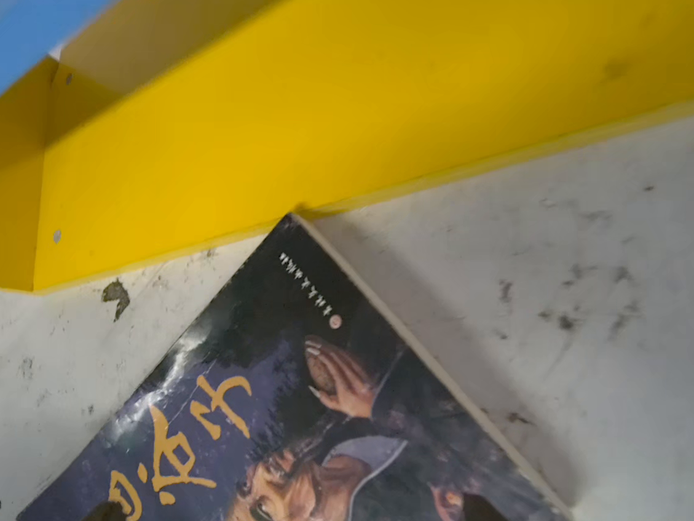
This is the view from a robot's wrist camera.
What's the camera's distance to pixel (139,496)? 19.1 cm
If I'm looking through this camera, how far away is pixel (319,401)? 17.2 cm
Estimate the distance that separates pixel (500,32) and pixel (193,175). 16.5 cm
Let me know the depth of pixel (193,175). 23.7 cm
